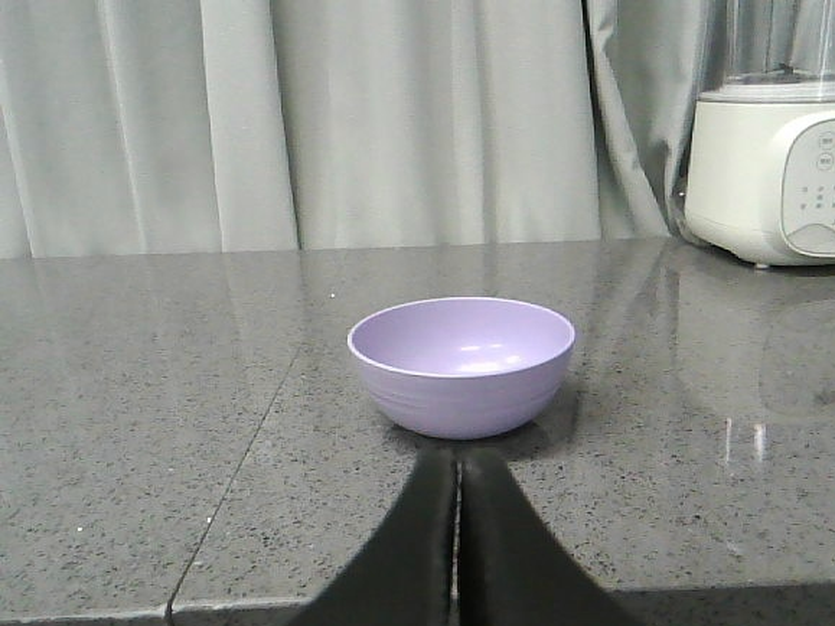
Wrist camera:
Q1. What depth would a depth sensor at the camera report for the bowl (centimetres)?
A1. 46.9

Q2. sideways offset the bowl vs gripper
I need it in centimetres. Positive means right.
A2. 4.0

